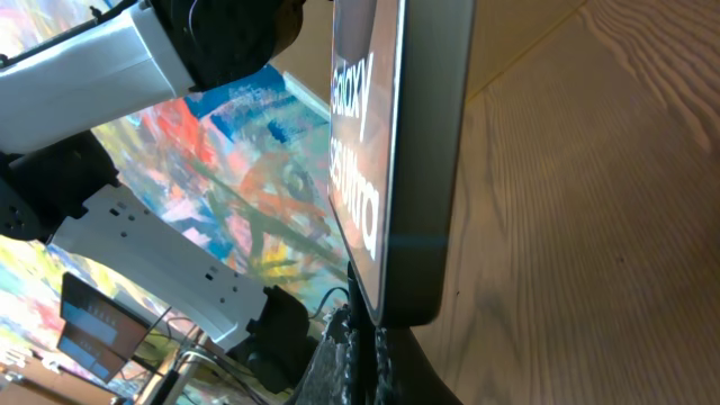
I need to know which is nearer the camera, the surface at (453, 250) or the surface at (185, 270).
Going with the surface at (185, 270).

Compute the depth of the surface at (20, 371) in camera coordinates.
Maybe 309.5 centimetres.

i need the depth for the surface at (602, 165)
I'd say 35.6 centimetres.

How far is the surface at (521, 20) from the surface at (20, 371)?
My estimate is 437.5 centimetres.

